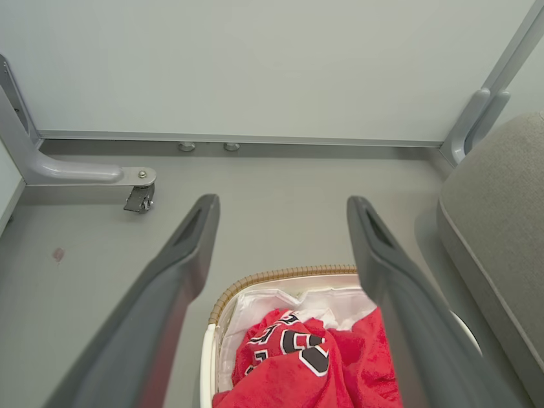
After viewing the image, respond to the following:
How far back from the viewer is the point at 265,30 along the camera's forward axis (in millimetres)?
541

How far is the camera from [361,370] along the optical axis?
0.323 m

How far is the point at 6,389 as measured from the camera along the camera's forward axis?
16.01 inches

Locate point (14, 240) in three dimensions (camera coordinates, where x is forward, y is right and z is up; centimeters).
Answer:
(54.3, -44.8, -6.4)

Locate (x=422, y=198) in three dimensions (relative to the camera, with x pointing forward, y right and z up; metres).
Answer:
(0.774, 0.372, 0.014)

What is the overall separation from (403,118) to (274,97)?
0.327 meters

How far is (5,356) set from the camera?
0.430m

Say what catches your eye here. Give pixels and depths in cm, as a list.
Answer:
- basket [279, 275]: 40.7 cm
- clothing [306, 379]: 29.4 cm

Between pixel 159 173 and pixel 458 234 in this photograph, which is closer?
pixel 458 234

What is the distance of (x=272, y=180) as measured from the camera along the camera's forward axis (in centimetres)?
73.4

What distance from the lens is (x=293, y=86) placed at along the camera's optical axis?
63.6 centimetres

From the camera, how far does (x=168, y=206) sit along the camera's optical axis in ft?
2.103

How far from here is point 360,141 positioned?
30.60 inches

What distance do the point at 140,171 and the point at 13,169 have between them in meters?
0.194

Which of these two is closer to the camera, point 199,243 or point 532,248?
point 199,243

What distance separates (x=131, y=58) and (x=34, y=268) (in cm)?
39.1

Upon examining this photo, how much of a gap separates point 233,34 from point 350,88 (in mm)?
271

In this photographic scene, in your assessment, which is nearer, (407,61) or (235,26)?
(235,26)
